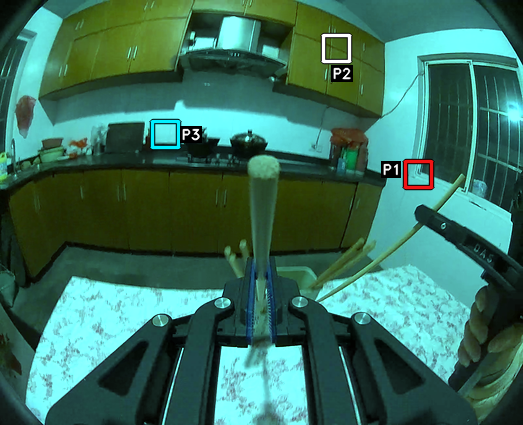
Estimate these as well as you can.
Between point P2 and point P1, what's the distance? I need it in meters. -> 1.43 metres
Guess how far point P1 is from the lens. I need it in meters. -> 1.43 metres
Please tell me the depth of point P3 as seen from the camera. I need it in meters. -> 1.67 metres
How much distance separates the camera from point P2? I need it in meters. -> 1.35 metres
